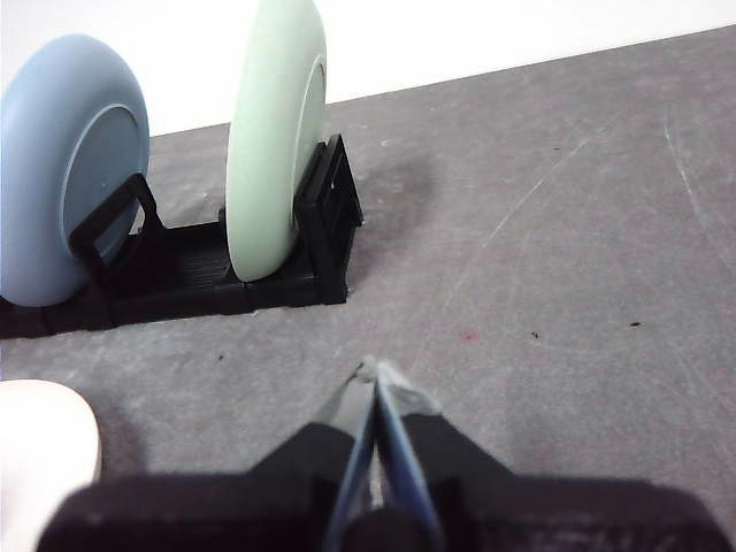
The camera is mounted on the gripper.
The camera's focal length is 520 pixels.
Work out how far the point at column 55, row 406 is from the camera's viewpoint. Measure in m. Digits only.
0.295

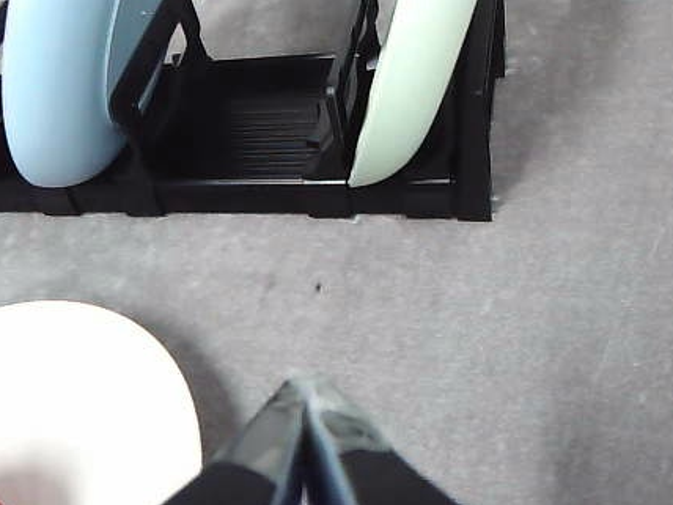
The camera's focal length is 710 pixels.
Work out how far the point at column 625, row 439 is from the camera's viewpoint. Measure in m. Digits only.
0.265

